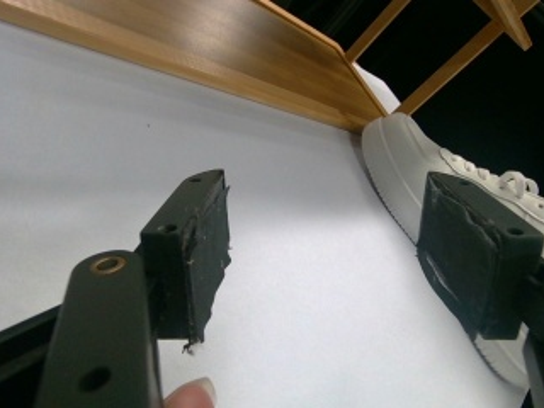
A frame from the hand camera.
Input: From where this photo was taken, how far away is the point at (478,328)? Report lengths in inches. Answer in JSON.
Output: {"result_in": 3}
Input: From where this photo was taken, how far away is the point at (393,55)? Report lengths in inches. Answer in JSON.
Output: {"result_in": 57}
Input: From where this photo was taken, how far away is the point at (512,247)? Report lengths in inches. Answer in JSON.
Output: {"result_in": 3}
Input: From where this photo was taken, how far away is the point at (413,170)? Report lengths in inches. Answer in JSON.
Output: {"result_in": 13}
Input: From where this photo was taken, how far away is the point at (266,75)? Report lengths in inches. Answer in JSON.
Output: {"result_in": 14}
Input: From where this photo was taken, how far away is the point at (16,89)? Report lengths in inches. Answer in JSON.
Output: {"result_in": 7}
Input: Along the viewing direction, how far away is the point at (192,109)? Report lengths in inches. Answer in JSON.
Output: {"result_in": 10}
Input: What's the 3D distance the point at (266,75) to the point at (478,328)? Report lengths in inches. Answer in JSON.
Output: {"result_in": 12}
